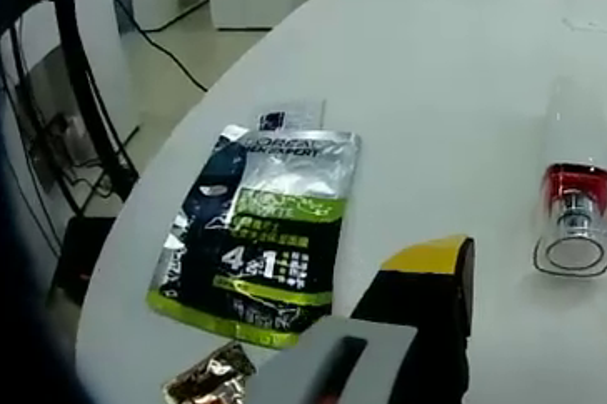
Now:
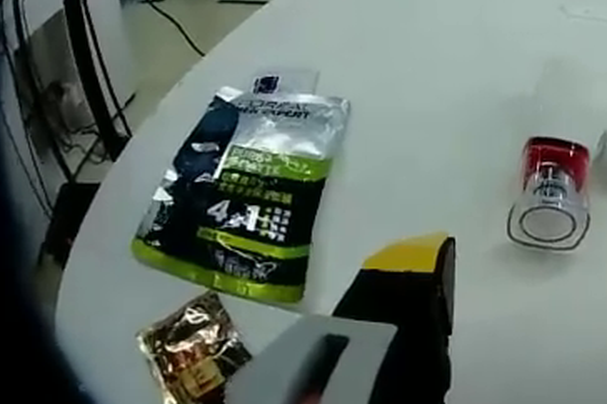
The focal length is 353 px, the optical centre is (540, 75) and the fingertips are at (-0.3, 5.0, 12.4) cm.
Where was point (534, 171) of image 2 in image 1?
[557, 199]
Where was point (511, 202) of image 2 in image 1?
[536, 233]
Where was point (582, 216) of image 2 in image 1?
out of view
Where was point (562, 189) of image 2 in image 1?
[587, 216]
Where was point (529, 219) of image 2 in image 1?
[556, 250]
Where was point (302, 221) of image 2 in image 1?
[321, 265]
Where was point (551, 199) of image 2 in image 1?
[576, 229]
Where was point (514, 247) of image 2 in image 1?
[541, 277]
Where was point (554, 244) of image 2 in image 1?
[581, 272]
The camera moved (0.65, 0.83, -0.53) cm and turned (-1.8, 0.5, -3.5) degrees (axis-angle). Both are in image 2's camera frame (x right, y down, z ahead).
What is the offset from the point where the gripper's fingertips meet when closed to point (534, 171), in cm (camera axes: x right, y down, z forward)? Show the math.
Same point in image 1: (557, 199)
Lens distortion: too large to triangulate
Depth ~ 17.8 cm
Right of the camera = (x - centre x) * depth / focal length = (534 - 540) * 17.8 / 353 = -0.3 cm
Down from the camera = (y - centre y) * depth / focal length = (171 - 75) * 17.8 / 353 = 4.8 cm
Offset = (right, down, depth) - fingertips = (-0.3, 4.8, 17.8) - (-0.3, 5.0, 12.4) = (0.0, -0.2, 5.4) cm
Would the fingertips close on that exact spot? no
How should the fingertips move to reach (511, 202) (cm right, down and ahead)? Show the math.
Same point in image 1: (536, 233)
Lens distortion: too large to triangulate
Depth ~ 19.4 cm
Right of the camera ~ -1.7 cm
Down from the camera ~ 7.3 cm
Offset = (right, down, depth) - fingertips = (-1.7, 7.3, 19.4) - (-0.3, 5.0, 12.4) = (-1.4, 2.3, 7.0) cm
Would the fingertips close on that exact spot? no
